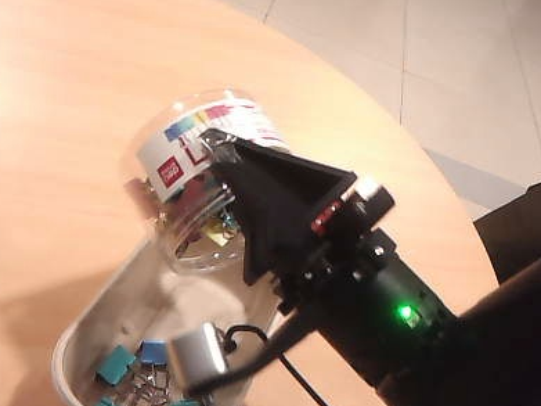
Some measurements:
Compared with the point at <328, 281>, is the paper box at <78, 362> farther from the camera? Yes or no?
yes
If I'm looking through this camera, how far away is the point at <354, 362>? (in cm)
31.1 centimeters
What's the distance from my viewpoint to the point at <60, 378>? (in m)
0.354 meters
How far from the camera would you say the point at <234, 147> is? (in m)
0.330 meters
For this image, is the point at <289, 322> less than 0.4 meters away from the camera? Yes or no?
yes
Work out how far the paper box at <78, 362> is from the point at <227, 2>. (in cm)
217.8 centimeters
